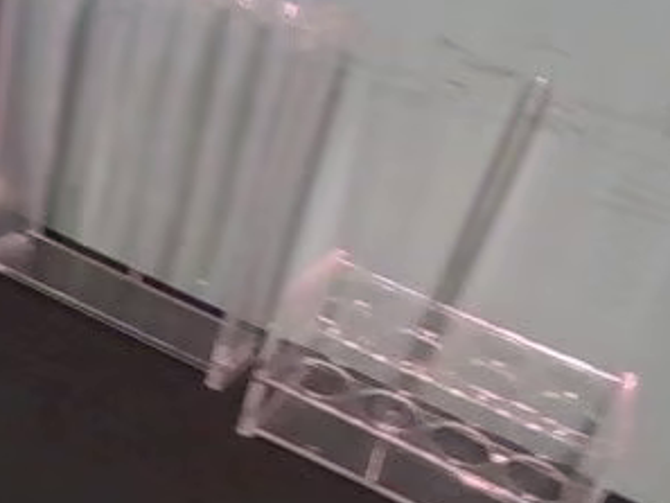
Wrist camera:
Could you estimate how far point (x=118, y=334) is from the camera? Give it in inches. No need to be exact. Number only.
18

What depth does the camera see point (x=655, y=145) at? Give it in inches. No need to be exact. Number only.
16

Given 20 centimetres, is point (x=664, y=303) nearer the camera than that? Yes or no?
no

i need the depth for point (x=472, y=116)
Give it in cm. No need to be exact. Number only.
43

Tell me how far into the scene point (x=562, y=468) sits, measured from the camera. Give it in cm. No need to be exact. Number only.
44

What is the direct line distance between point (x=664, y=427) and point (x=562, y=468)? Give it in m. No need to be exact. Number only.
0.05

